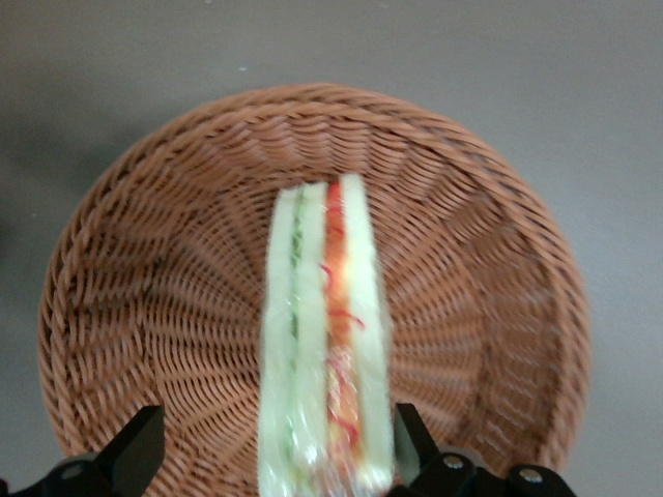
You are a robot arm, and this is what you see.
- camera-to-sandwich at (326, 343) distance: 16 centimetres
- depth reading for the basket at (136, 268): 24 centimetres
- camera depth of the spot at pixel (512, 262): 22 centimetres
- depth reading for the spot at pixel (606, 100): 24 centimetres
